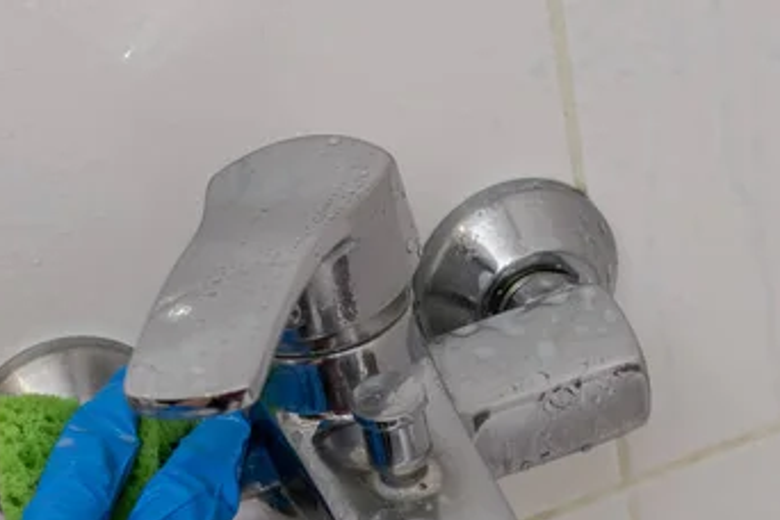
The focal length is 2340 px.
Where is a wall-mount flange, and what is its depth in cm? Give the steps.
Position in the image: (509, 252)
Edges: (416, 288), (603, 215)
Size in the image = √((603 − 416)² + (288 − 215)²) = 201 px
Actual size ≈ 6.1 cm
Depth = focal length × actual size / size in the image = 2340 × 6.1 / 201 = 71.0 cm
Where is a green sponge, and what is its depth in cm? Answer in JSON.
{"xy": [39, 439], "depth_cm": 67.5}
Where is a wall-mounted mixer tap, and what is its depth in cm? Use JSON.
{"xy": [388, 393], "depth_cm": 62.5}
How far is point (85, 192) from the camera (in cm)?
68.2
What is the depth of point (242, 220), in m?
0.605
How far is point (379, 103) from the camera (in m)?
0.690
